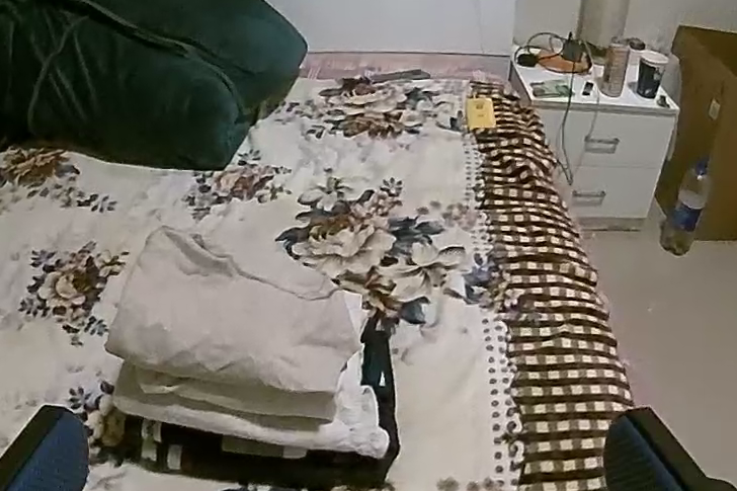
Operator: If this photo were rotated 180 degrees, would the light grey garment at (210, 311) end up left of centre?
Robot: no
Operator: Sliding the camera sideways to get the light grey garment at (210, 311) out of the shot quickest, which way should it move, left or right?
Robot: right
